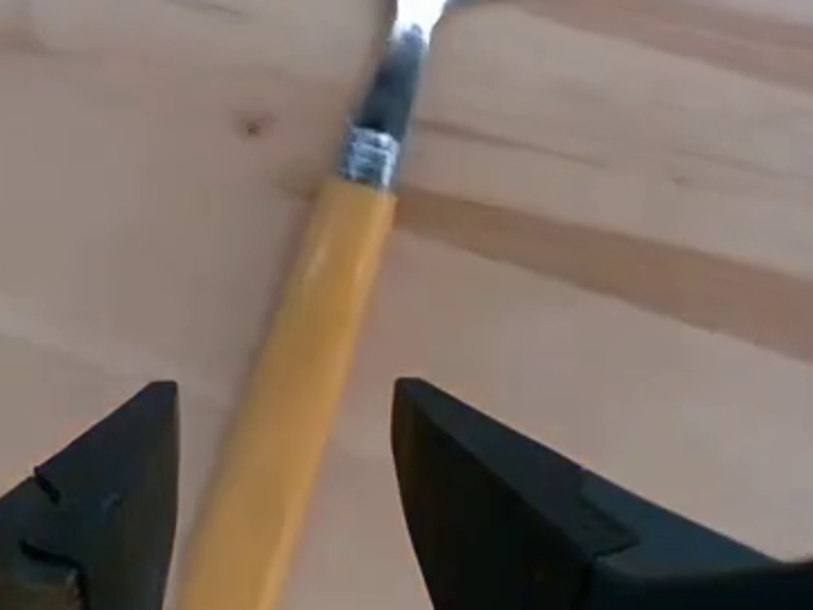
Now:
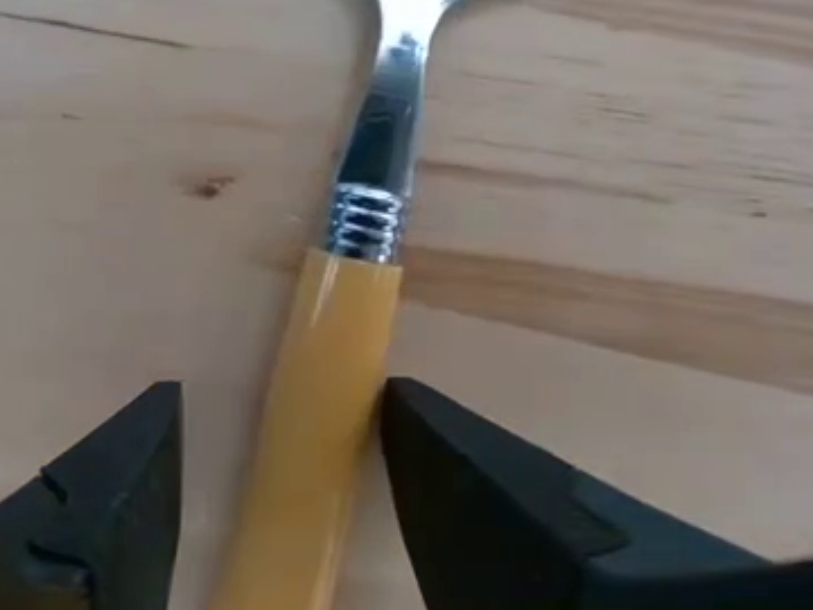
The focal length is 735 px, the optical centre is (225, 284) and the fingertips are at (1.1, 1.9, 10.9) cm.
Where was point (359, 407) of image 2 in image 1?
[353, 307]
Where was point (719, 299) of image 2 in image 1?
[641, 245]
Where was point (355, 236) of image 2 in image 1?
[363, 167]
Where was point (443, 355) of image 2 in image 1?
[424, 274]
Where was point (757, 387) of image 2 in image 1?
[664, 317]
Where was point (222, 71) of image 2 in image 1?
[270, 37]
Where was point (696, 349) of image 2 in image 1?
[620, 284]
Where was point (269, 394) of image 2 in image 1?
[282, 299]
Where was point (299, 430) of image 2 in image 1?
[305, 321]
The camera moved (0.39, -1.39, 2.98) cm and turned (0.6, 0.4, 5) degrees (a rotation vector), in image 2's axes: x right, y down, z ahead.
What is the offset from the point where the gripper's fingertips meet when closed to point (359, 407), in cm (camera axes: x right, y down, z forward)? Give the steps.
Same point in image 1: (353, 307)
Lens distortion: small
With the camera's turn undone = (353, 307) rotated by (-0.6, -0.4, -5) degrees = (350, 304)
Shift in y = 304 − 407 = -103 px
Pixels from centre = 304 − 284 = 20 px
Depth = (focal length × move down − pixels from centre × move ahead) ÷ shift = (735 × (-1.39) − 20 × 2.98) ÷ (-103) = (-1021.65 − 59.6) ÷ (-103) = -1081.25 ÷ (-103) = 10.5 cm
Right of the camera = (x − centre x) × depth ÷ focal length = (359 − 225) × 10.5 ÷ 735 = 1.9 cm
Down from the camera = (y − centre y) × depth ÷ focal length = (407 − 284) × 10.5 ÷ 735 = 1.8 cm
From the fingertips = (right, down, depth) − fingertips = (1.9, 1.8, 10.5) − (1.1, 1.9, 10.9) = (0.8, -0.1, -0.4) cm
Between the fingers? yes
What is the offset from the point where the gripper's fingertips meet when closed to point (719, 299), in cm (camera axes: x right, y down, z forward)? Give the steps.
Same point in image 1: (641, 245)
Lens distortion: small
With the camera's turn undone = (641, 245) rotated by (-0.6, -0.4, -5) degrees = (629, 217)
Shift in x = 629 − 719 = -90 px
Pixels from centre = 629 − 225 = 404 px
Depth = (focal length × move right − pixels from centre × move ahead) ÷ shift = (735 × 0.39 − 404 × 2.98) ÷ (-90) = (286.65 − 1203.92) ÷ (-90) = -917.27 ÷ (-90) = 10.2 cm
Right of the camera = (x − centre x) × depth ÷ focal length = (719 − 225) × 10.2 ÷ 735 = 6.9 cm
Down from the camera = (y − centre y) × depth ÷ focal length = (299 − 284) × 10.2 ÷ 735 = 0.2 cm
From the fingertips = (right, down, depth) − fingertips = (6.9, 0.2, 10.2) − (1.1, 1.9, 10.9) = (5.8, -1.7, -0.7) cm
Between the fingers? no
